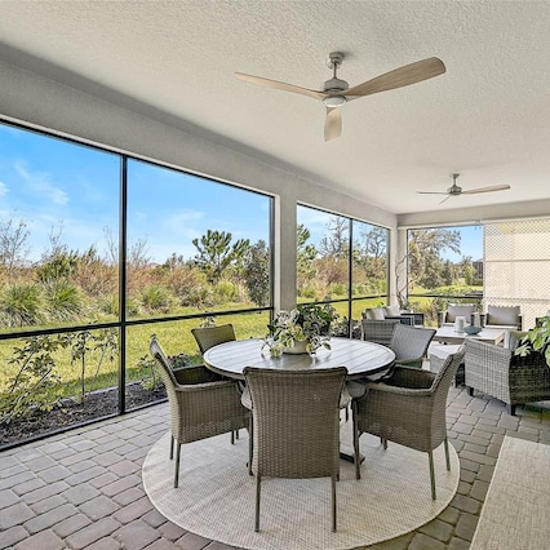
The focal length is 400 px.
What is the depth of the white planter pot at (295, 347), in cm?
307.0
